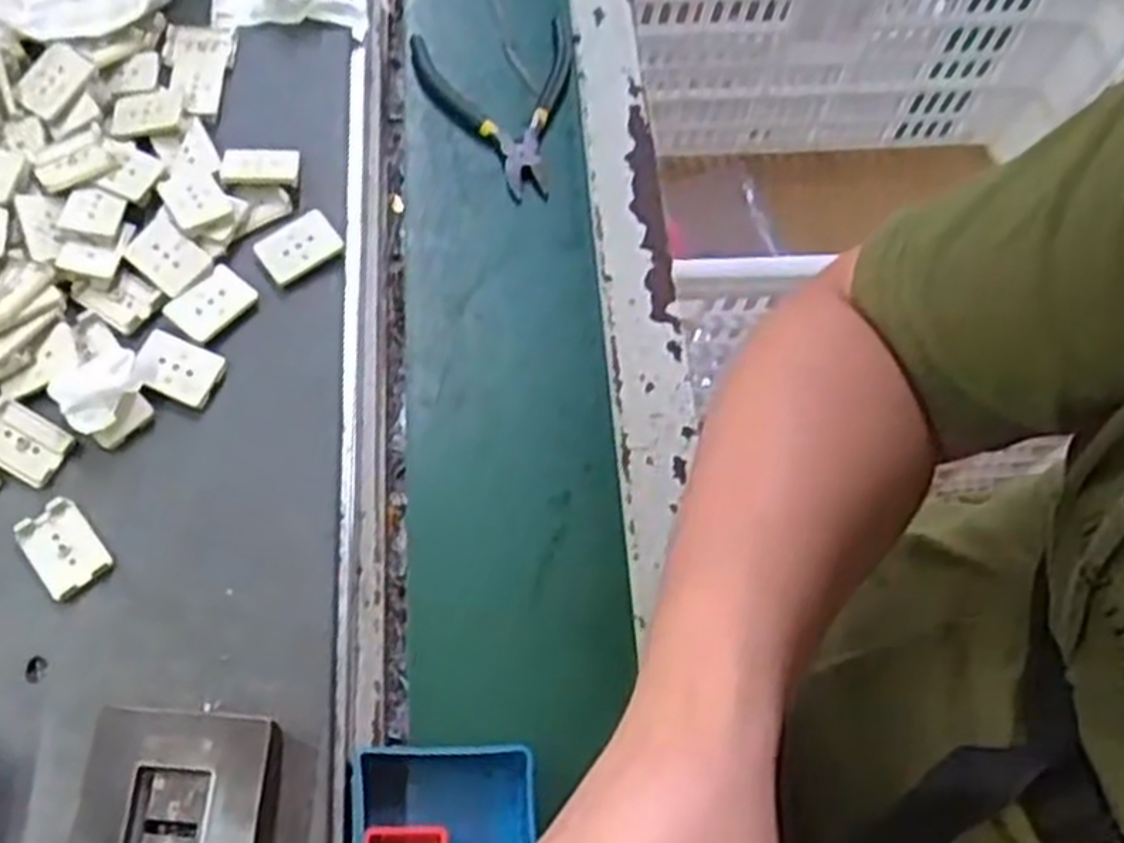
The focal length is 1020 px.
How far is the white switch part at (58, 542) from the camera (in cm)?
43.1
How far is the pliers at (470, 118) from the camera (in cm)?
58.0
